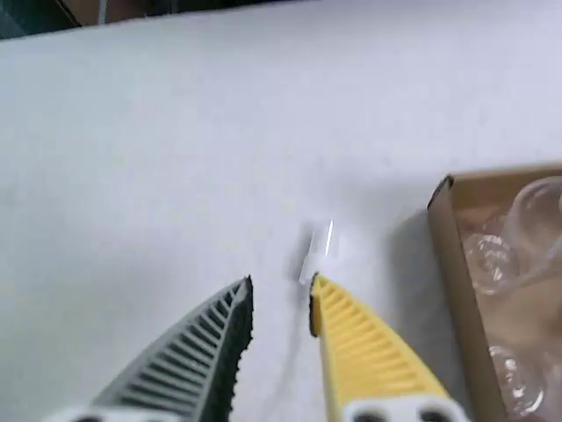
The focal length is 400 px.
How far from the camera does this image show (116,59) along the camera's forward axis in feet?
1.201

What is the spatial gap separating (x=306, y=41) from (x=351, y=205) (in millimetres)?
157

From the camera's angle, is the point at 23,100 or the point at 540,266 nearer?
the point at 540,266

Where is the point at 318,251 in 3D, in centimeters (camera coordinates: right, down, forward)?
(2.4, 2.7, 26.9)

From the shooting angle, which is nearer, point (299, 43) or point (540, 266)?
point (540, 266)

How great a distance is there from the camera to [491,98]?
0.298 meters

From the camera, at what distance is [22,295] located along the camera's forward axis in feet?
0.962

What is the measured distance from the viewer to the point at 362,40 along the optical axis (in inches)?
13.18

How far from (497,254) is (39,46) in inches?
17.26

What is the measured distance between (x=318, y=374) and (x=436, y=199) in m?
0.133

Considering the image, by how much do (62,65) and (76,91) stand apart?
0.038 metres

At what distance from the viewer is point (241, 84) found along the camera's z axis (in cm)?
33.5

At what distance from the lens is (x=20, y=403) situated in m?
0.264

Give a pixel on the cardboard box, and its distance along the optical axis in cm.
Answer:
(449, 255), 23.6 cm

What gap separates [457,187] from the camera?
0.242 m

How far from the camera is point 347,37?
1.111 ft

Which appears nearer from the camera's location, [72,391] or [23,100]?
[72,391]

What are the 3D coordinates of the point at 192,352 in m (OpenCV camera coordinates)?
(-0.021, 0.033, 0.094)
